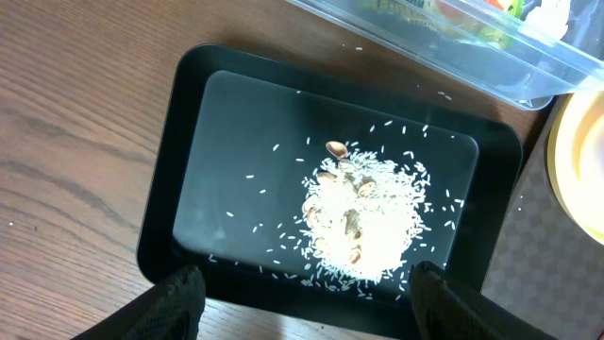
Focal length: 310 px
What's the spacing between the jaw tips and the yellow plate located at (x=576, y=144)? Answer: Straight-line range from the fingertips to the yellow plate located at (x=576, y=144): 29.6 cm.
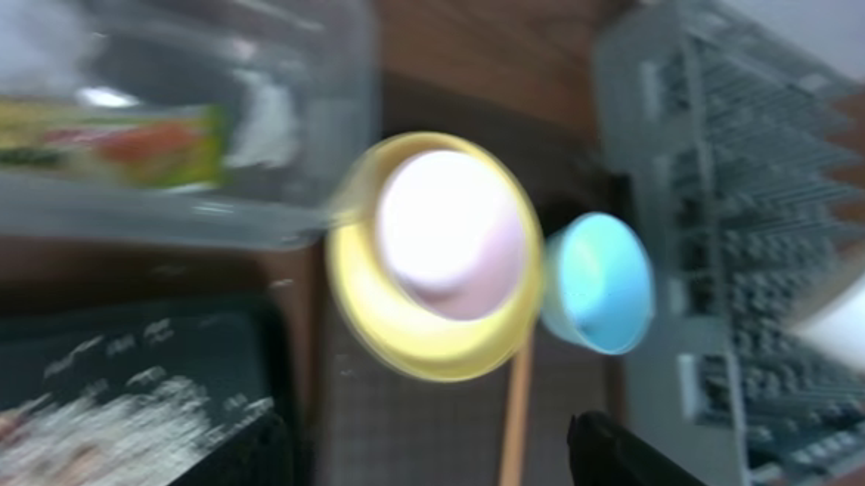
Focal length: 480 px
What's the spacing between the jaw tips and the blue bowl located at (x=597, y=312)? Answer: Straight-line range from the fingertips to the blue bowl located at (x=597, y=312): 38.2 cm.
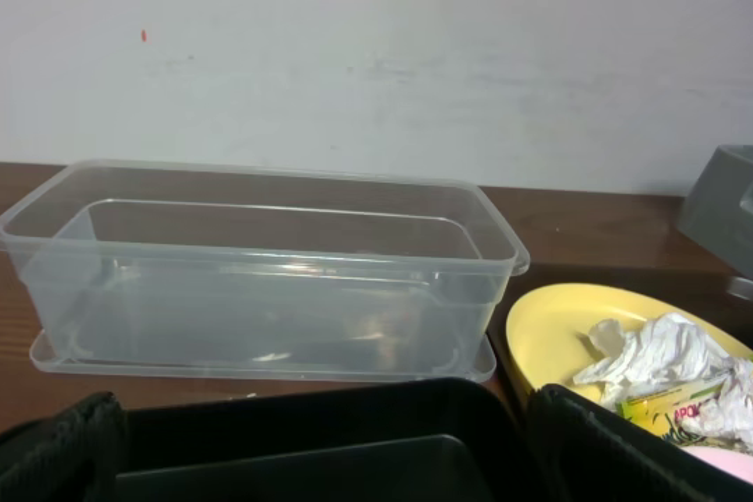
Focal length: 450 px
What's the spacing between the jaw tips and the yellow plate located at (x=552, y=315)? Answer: Straight-line range from the fingertips to the yellow plate located at (x=552, y=315): 33.4 cm.
